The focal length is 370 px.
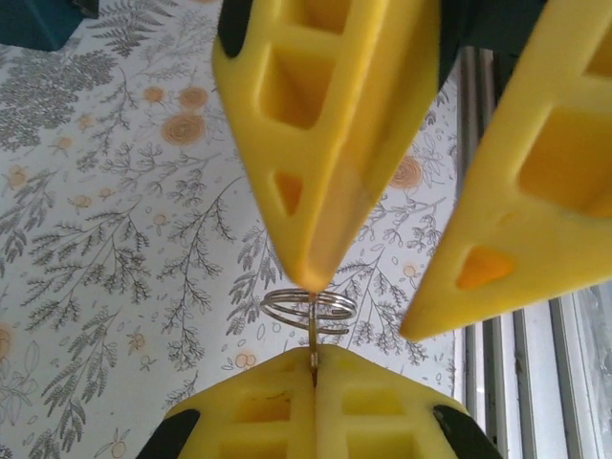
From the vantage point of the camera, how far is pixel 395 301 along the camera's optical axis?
27.7cm

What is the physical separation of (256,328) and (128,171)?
0.584 feet

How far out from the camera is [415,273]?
0.950 ft

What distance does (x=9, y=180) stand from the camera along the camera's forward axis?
12.17 inches

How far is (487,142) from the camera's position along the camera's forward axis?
0.043 meters

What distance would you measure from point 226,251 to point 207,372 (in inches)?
3.49

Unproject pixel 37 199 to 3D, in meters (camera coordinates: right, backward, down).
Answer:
(-0.222, -0.302, -0.025)

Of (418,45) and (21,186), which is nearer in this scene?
(418,45)

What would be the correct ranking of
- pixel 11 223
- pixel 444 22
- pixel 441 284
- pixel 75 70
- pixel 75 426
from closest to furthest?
pixel 441 284, pixel 444 22, pixel 75 426, pixel 11 223, pixel 75 70

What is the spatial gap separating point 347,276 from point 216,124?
0.621ft

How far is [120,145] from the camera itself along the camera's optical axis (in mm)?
332

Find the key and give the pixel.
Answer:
(313,320)

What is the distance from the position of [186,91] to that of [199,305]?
22.1cm

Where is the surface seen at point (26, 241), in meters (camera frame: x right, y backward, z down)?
(-0.218, -0.284, 0.009)

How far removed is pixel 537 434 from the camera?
0.242m

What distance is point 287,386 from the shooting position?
0.072 meters

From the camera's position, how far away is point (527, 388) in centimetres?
25.5

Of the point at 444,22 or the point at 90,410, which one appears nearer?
the point at 444,22
